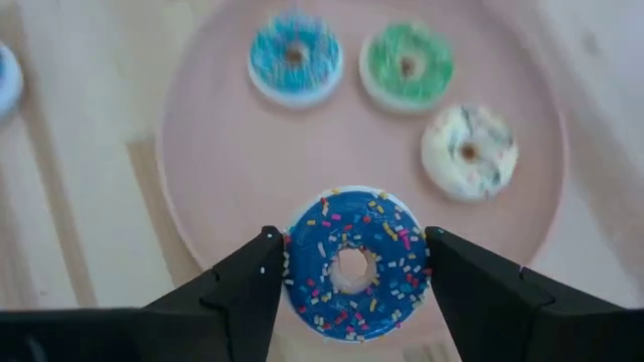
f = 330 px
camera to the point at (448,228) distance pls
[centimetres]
16.4 cm
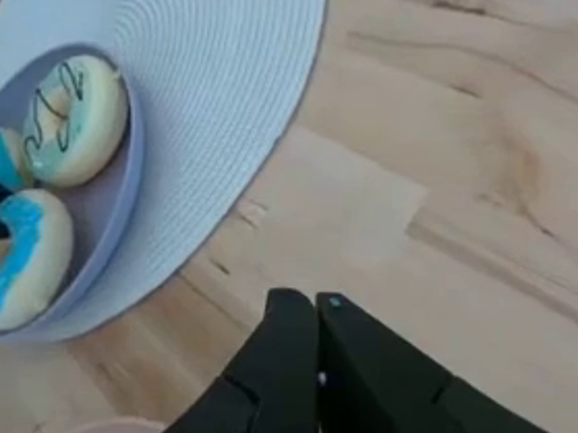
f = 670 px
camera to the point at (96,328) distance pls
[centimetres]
37.4 cm
